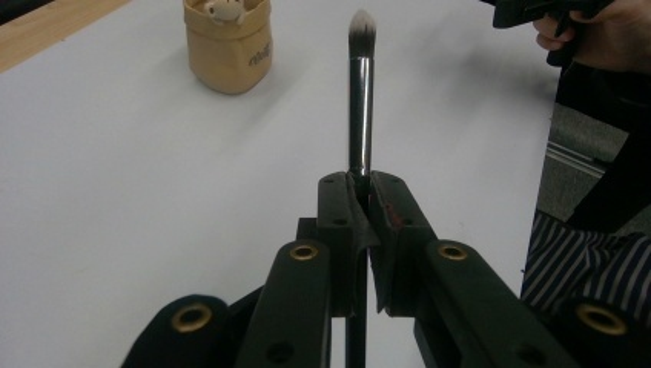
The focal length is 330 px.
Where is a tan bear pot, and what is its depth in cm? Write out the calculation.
Location: (229, 46)
Opposite edges: (188, 46), (272, 46)
Span in the image = 272 − 188 = 84 px
Physical span ≈ 7.8 cm
Depth = focal length × physical span ÷ span in the image = 330 × 7.8 ÷ 84 = 30.6 cm
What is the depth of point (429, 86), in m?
0.375
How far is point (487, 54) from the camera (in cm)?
42.5
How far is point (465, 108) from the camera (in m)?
0.362
